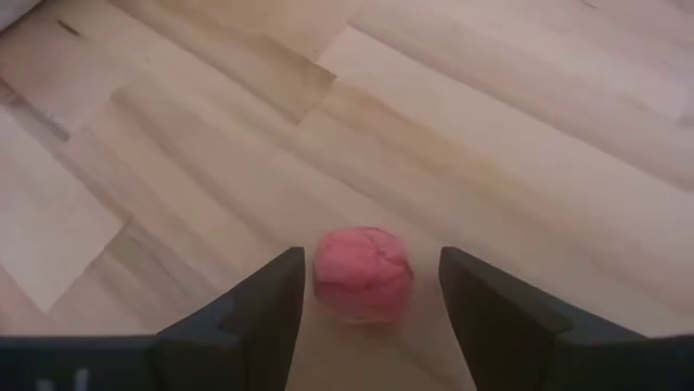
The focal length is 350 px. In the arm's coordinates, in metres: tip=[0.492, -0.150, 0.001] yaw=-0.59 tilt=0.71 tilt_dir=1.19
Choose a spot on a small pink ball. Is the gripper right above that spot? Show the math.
Small pink ball: pixel (362, 270)
Where the gripper would land: (378, 256)
Offset right in the picture ≈ -0.005 m
Offset up in the picture ≈ -0.006 m
Picture right, in the arm's axes = (cos(yaw), sin(yaw)) = (cos(-0.59), sin(-0.59)) = (0.831, -0.556)
Picture up, in the arm's axes = (-sin(yaw), cos(yaw)) = (0.556, 0.831)
Move = offset right × picture right + offset up × picture up = -0.005 × (0.831, -0.556) + (-0.006) × (0.556, 0.831) = (-0.007, -0.002) m
New position = tip + move = (0.492, -0.150) + (-0.007, -0.002) = (0.485, -0.152) m
Distance to move = √((-0.007)² + (-0.002)²) = 0.007 m
Lined up (within 0.02 m)? 0.007 < 0.02, so yes
